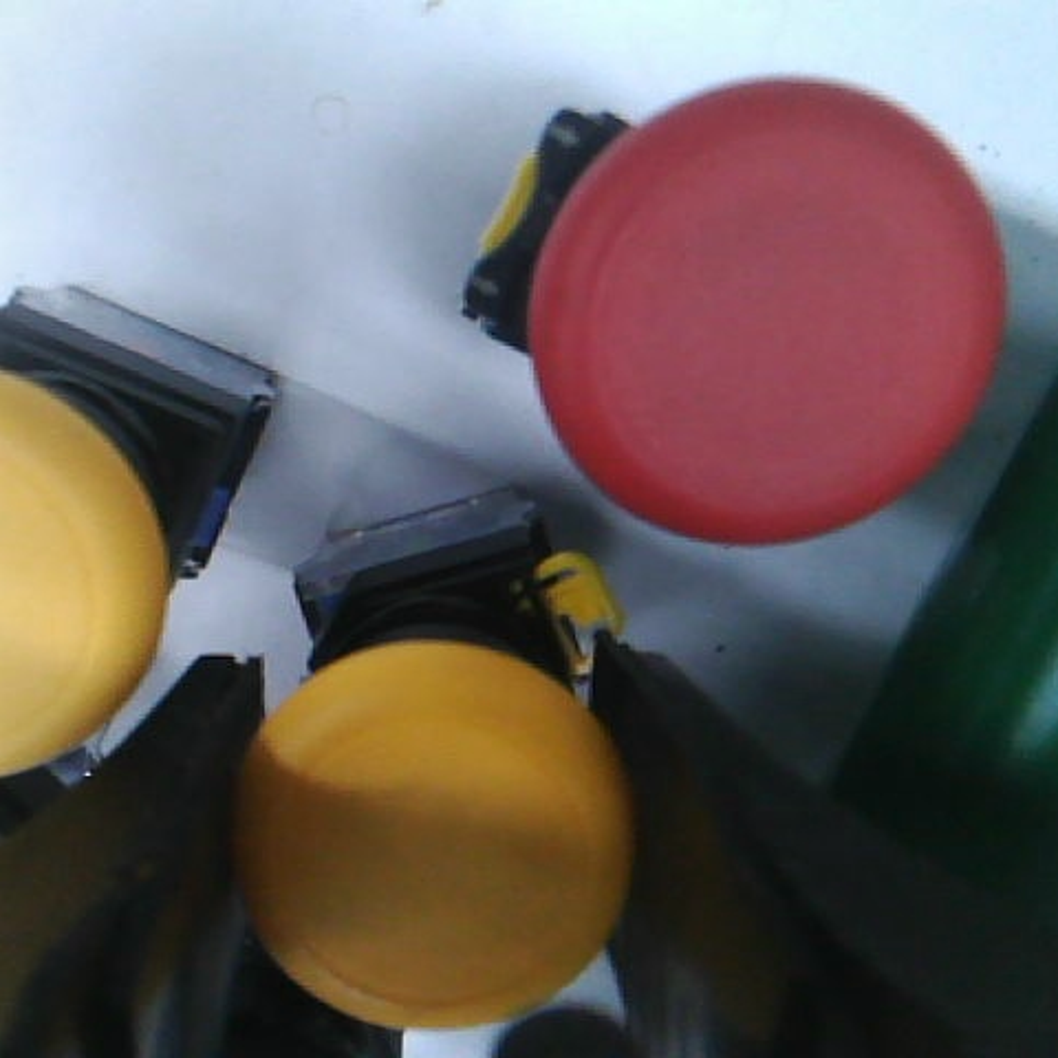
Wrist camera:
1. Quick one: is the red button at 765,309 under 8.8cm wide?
yes
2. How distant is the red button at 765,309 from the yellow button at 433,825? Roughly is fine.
5cm
